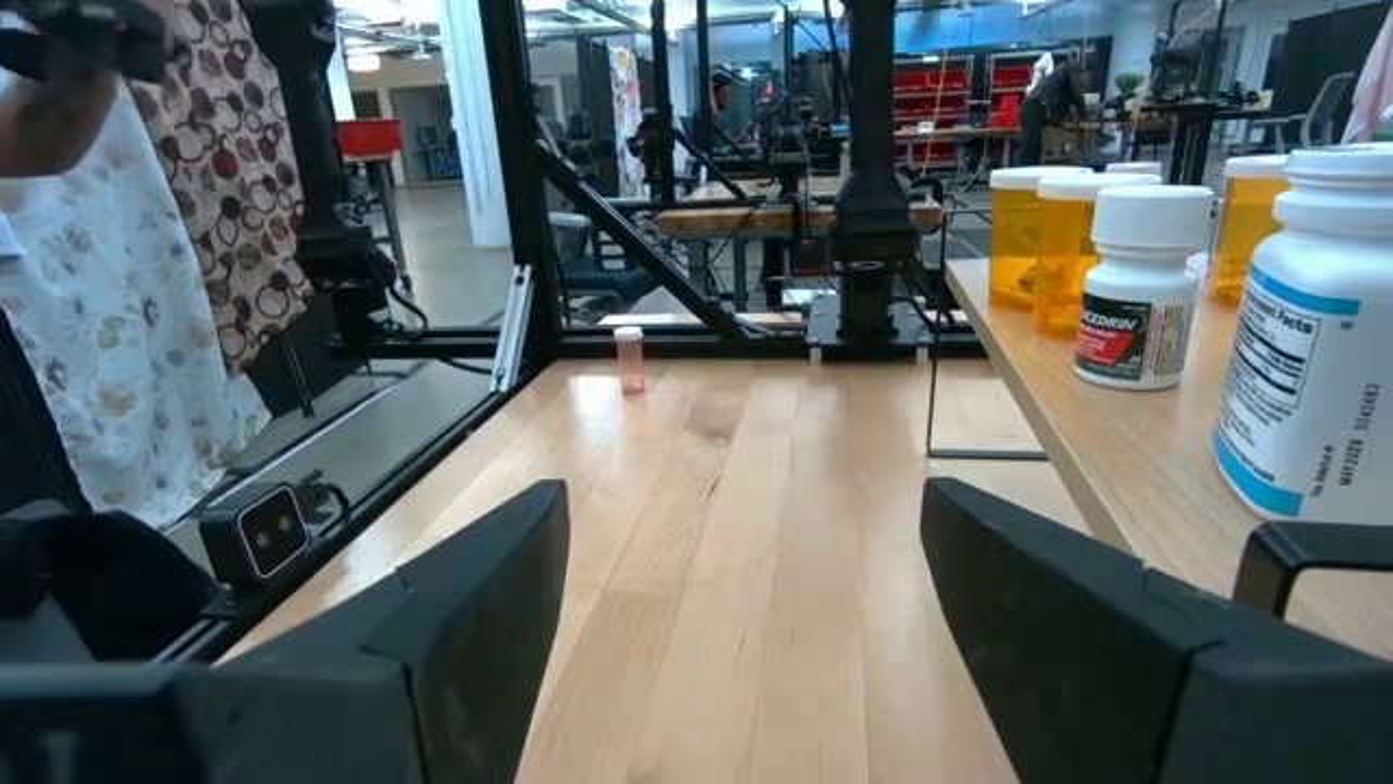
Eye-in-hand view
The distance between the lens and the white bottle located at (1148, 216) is 0.228 meters.
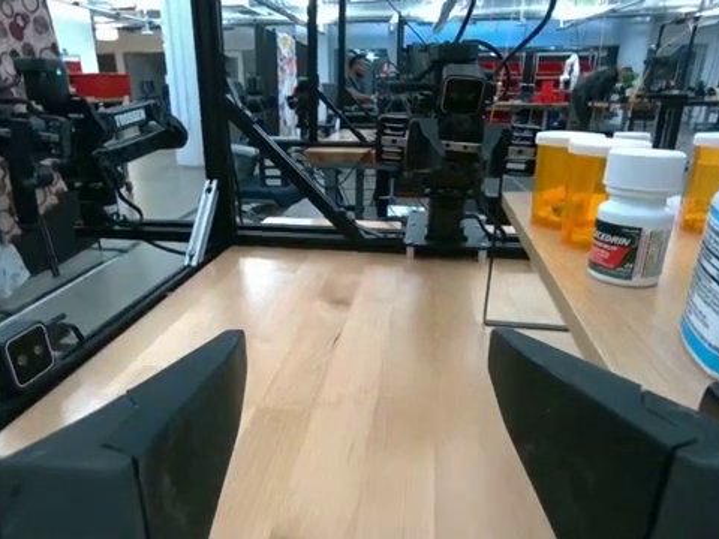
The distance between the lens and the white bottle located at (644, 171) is 0.232 meters.
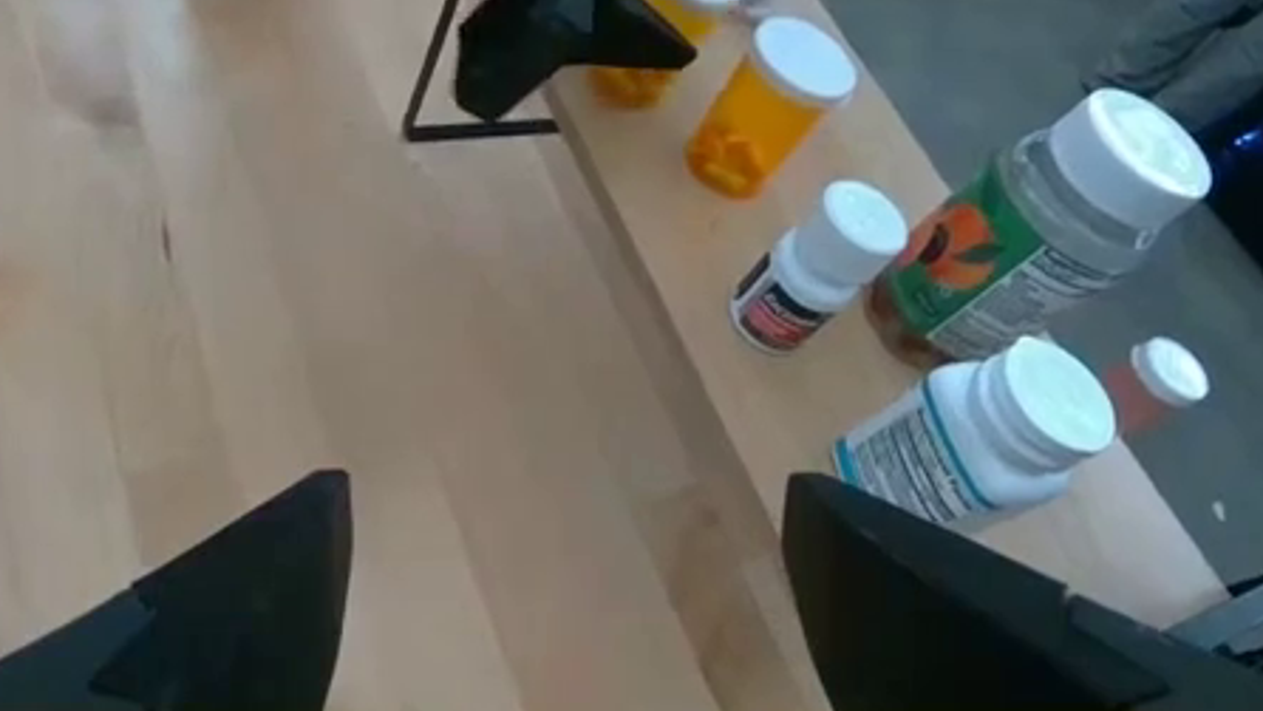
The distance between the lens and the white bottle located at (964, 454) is 0.297 meters.
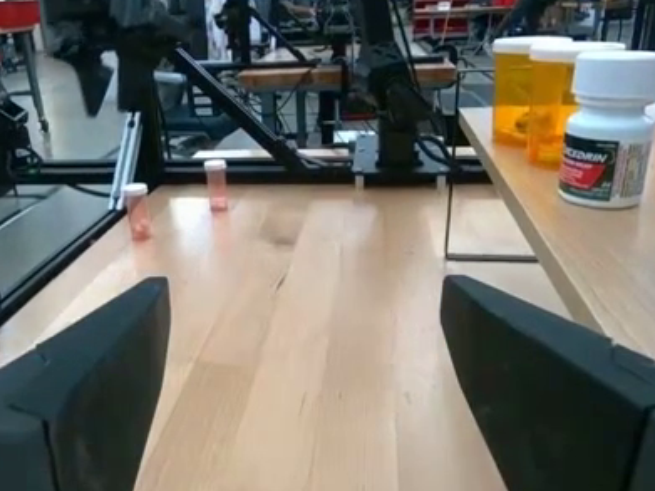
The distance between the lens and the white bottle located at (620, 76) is 0.228 meters.
